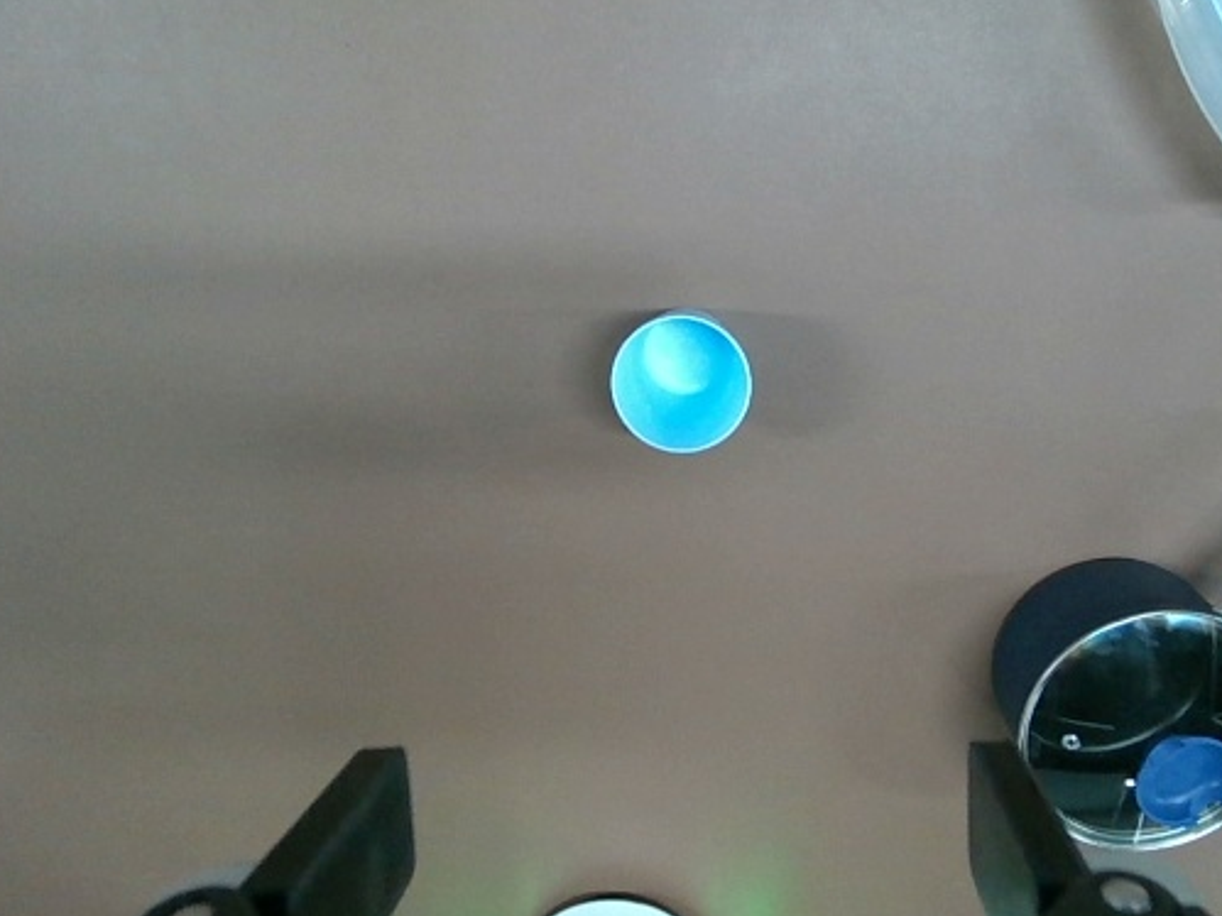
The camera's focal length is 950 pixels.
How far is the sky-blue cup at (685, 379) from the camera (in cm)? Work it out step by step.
Physical size ≈ 8.4 cm
Opposite edges: (633, 432), (730, 335)
Apparent size = √((730 − 633)² + (432 − 335)²) = 137 px
Distance from the camera = focal length × physical size ÷ apparent size = 950 × 8.4 ÷ 137 = 58.2 cm
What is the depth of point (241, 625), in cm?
64.6
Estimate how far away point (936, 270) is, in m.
0.59
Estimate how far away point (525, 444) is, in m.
0.61
